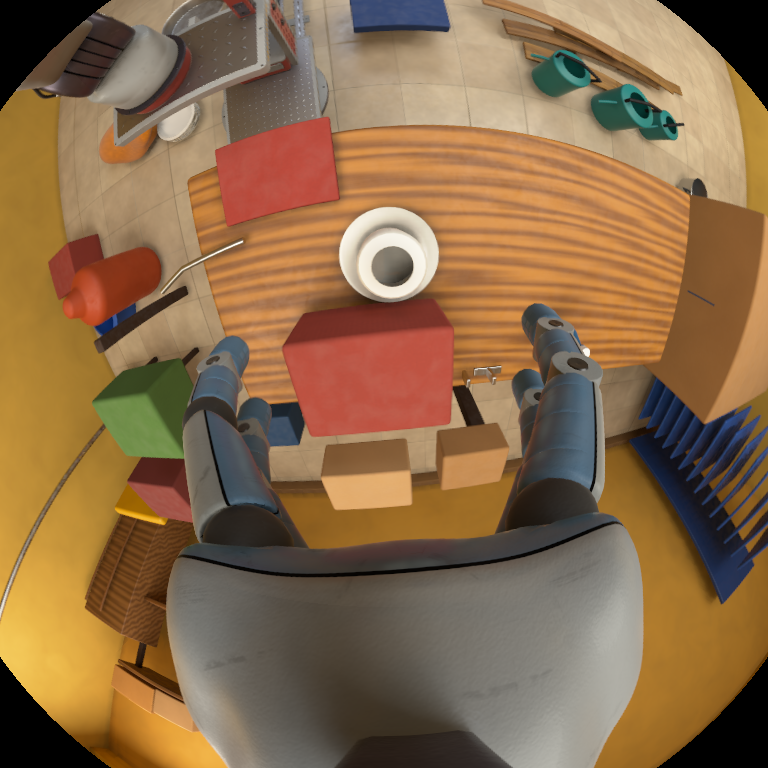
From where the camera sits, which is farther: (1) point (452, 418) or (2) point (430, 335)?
(1) point (452, 418)

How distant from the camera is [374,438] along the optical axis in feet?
6.615

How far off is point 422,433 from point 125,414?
178.3 centimetres

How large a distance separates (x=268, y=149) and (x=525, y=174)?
599mm

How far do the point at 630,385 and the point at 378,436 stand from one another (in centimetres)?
225.1

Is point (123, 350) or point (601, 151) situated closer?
point (601, 151)

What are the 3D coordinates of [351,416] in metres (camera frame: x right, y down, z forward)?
(-0.072, 0.072, 0.624)

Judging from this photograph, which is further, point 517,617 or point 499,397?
point 499,397

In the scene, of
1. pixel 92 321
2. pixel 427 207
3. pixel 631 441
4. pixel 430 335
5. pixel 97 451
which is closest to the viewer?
pixel 430 335

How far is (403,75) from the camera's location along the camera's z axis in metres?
0.775

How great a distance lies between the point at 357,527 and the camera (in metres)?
1.939

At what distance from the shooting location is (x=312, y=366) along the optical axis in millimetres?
550

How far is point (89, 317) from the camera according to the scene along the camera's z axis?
0.813 meters

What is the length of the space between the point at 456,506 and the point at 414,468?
46.2 cm

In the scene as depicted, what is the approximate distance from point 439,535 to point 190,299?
89.41 inches

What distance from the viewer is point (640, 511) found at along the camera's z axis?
1516mm

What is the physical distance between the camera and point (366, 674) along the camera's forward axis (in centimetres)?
1.8

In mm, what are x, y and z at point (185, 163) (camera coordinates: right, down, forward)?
(-1067, -1186, 927)

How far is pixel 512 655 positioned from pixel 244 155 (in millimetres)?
762

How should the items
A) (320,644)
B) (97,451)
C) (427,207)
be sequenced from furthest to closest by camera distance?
(97,451) > (427,207) > (320,644)

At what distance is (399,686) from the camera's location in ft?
0.054

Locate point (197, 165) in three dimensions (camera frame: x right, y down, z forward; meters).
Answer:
(-0.986, -1.155, 0.951)

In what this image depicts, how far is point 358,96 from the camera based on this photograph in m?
0.845
